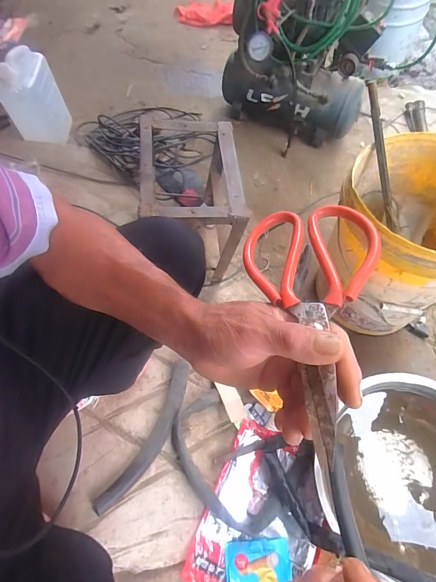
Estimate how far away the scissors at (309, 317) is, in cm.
24.3
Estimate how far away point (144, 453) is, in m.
0.653
